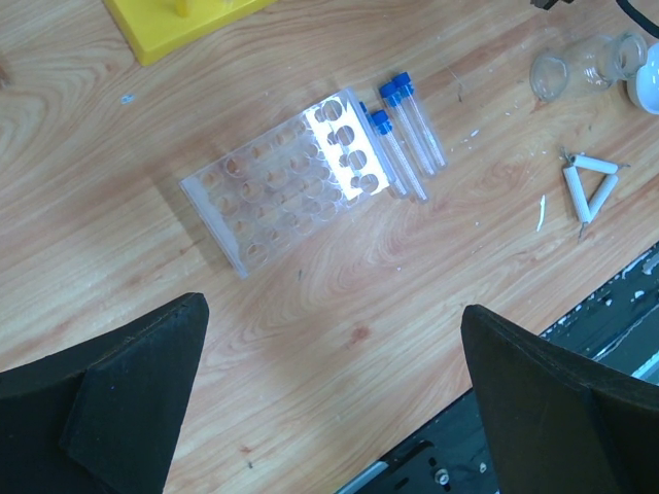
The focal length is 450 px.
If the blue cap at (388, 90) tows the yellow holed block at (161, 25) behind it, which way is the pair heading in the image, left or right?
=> right
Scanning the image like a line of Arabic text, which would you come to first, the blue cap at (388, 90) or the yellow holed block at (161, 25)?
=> the blue cap
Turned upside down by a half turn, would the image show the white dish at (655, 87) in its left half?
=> yes
